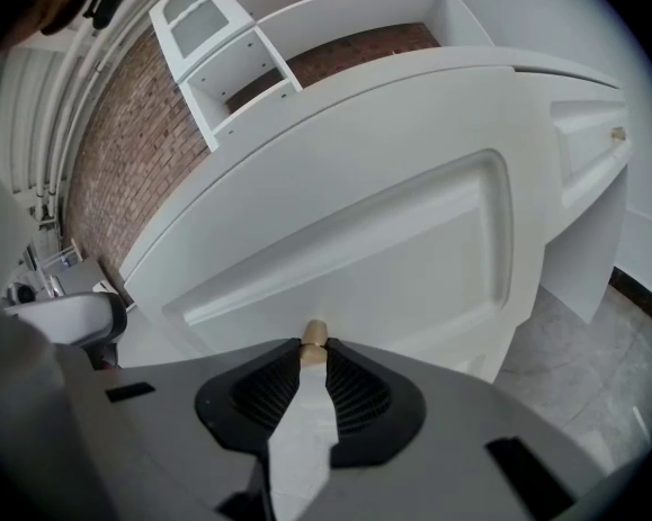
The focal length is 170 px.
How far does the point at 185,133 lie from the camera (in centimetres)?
59.0

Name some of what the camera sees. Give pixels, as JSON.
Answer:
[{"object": "drawer", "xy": [385, 241]}]

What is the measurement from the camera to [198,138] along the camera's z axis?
1.999ft

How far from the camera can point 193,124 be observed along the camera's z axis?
1.882 ft

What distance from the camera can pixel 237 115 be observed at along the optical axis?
33.8 cm

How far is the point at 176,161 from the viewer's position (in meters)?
0.650

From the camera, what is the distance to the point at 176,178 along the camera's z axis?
0.689 m

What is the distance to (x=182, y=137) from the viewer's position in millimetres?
599

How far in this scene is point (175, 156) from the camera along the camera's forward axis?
2.096ft
